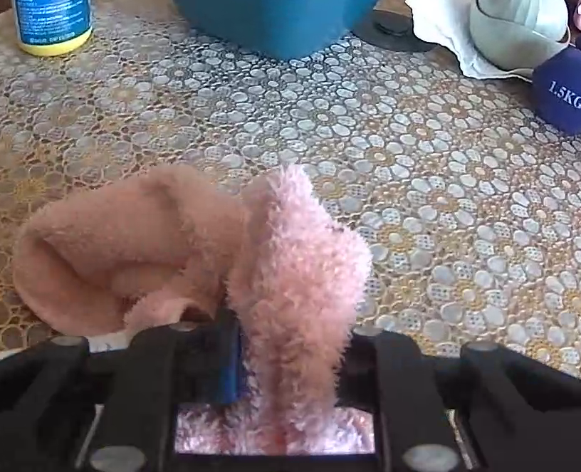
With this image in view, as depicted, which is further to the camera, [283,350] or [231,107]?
[231,107]

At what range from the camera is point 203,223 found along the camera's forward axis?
0.153m

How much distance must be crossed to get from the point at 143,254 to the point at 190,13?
0.278m

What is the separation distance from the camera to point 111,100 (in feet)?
1.095

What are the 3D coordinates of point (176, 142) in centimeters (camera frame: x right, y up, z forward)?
(-6.9, 5.6, 31.1)

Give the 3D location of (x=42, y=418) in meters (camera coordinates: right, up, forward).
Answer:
(-0.034, -0.026, 0.065)

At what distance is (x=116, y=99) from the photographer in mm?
334

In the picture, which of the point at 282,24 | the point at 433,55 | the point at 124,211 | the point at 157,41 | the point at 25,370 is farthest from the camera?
the point at 433,55

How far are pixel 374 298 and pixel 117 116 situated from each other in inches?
7.76

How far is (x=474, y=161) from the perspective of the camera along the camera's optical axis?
334 millimetres

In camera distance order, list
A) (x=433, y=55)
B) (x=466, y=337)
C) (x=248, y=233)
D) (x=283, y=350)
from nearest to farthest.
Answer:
(x=283, y=350)
(x=248, y=233)
(x=466, y=337)
(x=433, y=55)

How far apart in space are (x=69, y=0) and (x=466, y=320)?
33.6cm

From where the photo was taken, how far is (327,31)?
1.201 feet

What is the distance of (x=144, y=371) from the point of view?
0.263 feet

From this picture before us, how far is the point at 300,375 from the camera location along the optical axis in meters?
0.104

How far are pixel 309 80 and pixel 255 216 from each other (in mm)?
272

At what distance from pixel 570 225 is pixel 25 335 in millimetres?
311

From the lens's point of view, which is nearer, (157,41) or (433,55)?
(157,41)

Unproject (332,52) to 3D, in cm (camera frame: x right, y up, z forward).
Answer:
(3.4, 14.7, 41.0)

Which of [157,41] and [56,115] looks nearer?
[56,115]

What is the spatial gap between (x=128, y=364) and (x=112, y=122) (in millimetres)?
268

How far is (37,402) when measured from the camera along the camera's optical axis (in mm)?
69

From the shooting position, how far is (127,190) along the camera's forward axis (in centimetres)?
17.8
